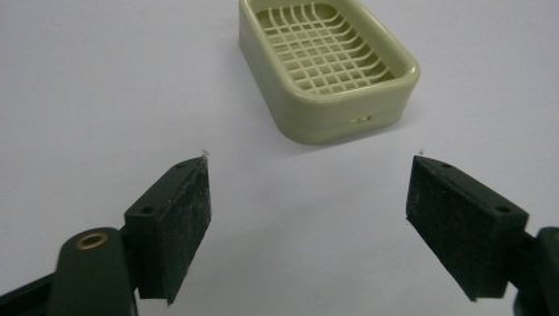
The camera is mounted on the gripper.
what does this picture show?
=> a pale green dish with a grid inside it sits on a plain light surface, with two black gripper fingers in front of it.
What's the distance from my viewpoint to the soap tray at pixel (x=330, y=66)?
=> about 18.3 cm
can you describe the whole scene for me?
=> a plain, pale surface fills most of the view, with a light green, rounded dish near the top that has a slotted grid inside. two dark gripper fingers come in from the lower left and lower right, with an empty gap between them. nothing else is on the surface.
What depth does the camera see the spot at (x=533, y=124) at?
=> about 18.9 cm
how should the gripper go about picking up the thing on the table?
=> line the fingers up with its two long outer sides and squeeze gently.
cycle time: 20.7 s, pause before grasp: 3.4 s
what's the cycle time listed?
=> 20.7 s
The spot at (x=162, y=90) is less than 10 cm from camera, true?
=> no
